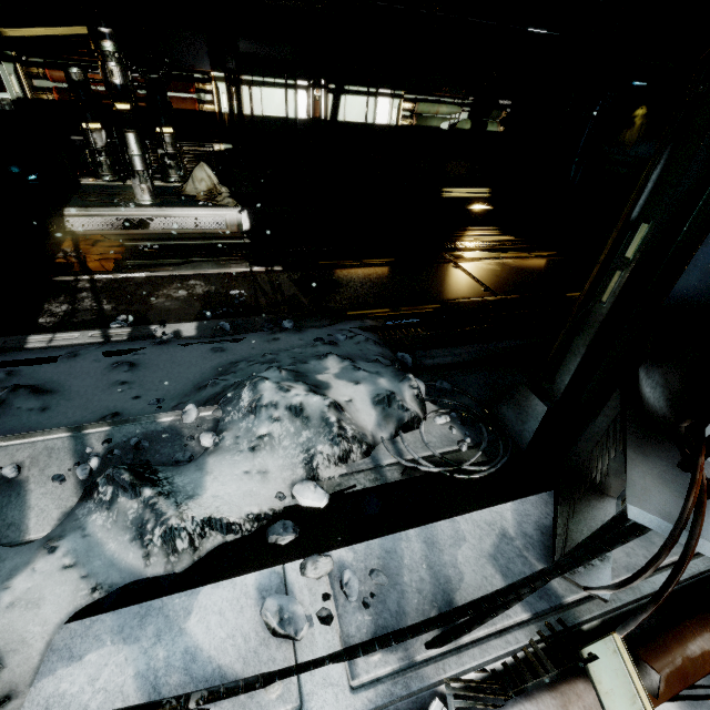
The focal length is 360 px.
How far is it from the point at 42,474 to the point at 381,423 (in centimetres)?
201

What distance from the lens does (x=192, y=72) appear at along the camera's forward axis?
6.97 meters

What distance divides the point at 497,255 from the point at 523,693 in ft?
22.0

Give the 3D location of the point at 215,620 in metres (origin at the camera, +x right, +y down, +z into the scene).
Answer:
(-0.60, 1.14, 1.53)

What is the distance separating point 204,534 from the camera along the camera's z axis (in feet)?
5.76

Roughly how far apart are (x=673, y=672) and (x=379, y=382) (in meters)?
2.01

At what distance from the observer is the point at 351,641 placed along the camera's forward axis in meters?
1.50

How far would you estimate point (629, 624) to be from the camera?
3.73ft

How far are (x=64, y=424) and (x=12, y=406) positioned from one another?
1.60 ft

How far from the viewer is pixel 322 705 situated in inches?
52.9

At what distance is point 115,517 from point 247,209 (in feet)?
20.6

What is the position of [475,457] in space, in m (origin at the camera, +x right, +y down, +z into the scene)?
(0.78, 0.67, 2.31)

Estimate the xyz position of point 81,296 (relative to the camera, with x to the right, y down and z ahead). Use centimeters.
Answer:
(-348, -74, 452)

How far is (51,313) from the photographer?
13.7 ft

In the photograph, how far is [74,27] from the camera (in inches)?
223

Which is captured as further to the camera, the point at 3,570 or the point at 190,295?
the point at 190,295

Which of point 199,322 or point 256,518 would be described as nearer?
point 256,518

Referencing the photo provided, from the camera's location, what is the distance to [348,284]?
541 cm

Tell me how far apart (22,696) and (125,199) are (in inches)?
289

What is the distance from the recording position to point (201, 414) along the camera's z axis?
2.47 metres

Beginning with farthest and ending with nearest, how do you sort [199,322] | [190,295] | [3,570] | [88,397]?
1. [190,295]
2. [199,322]
3. [88,397]
4. [3,570]

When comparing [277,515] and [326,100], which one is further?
[326,100]

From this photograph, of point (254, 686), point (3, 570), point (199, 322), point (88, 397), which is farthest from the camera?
point (199, 322)
